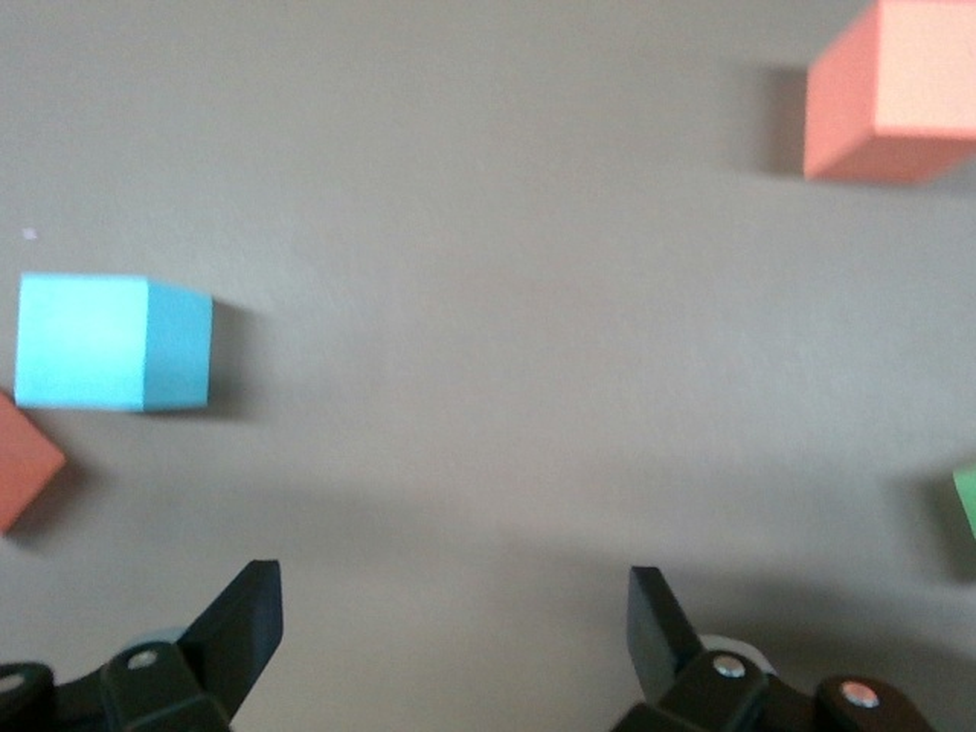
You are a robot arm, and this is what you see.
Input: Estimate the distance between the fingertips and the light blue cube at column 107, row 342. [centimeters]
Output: 21.1 cm
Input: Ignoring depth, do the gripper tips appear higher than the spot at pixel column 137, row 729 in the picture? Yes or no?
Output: yes
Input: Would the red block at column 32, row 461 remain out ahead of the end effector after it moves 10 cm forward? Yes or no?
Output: yes
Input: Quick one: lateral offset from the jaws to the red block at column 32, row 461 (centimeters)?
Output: 23.4 cm to the left
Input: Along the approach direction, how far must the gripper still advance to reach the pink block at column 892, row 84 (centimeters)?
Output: 10.6 cm
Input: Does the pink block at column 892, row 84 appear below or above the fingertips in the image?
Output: above
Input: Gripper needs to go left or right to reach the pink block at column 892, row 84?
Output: right
